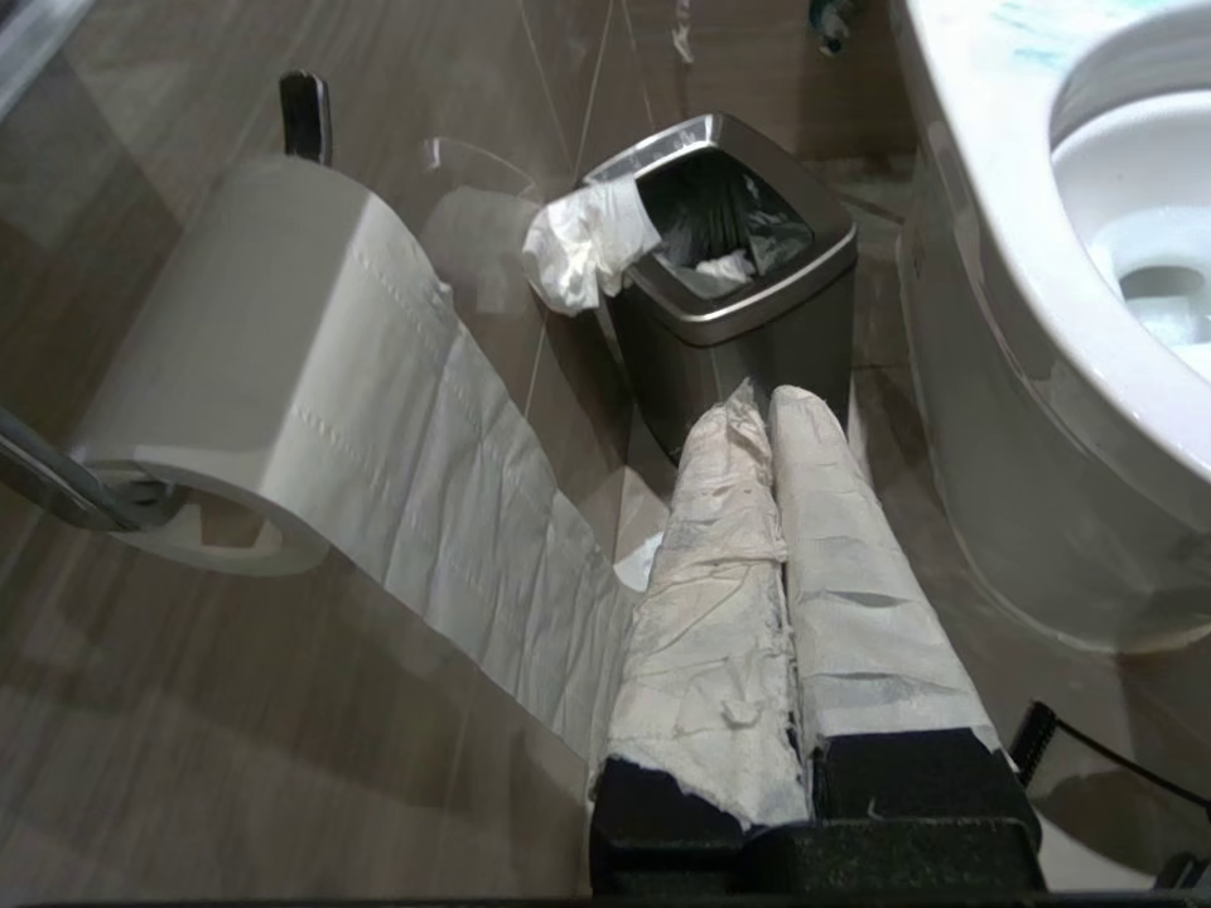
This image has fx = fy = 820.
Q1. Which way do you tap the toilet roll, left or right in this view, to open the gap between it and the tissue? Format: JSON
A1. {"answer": "left"}

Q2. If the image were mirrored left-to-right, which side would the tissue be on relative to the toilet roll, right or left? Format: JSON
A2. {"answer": "left"}

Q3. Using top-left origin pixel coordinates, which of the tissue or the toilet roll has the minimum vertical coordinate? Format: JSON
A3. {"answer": "the tissue"}

